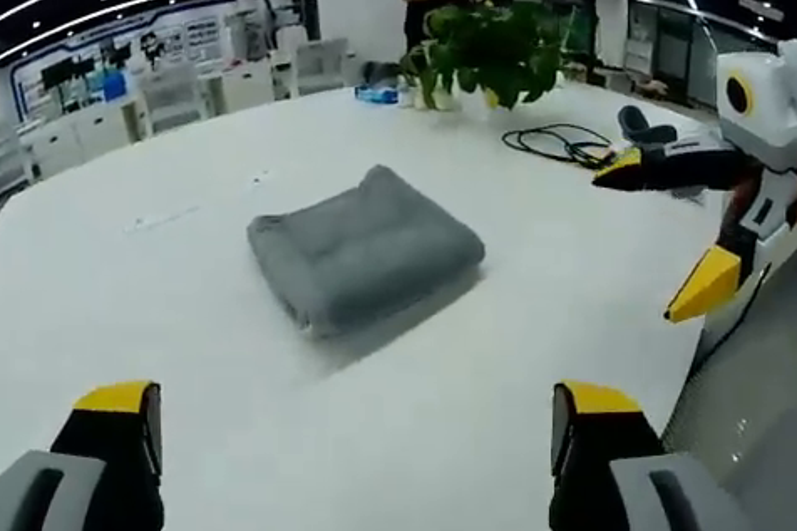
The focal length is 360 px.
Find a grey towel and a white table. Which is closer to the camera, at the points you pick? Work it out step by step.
Grey towel: pixel (364, 250), depth ≈ 31.8 cm
White table: pixel (265, 458), depth ≈ 18.7 cm
Compare the depths: 18.7 < 31.8
Closer to the camera: white table
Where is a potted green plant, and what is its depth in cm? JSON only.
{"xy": [494, 49], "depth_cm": 63.0}
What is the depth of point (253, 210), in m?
0.467
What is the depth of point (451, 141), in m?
0.675
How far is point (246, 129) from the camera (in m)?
0.840
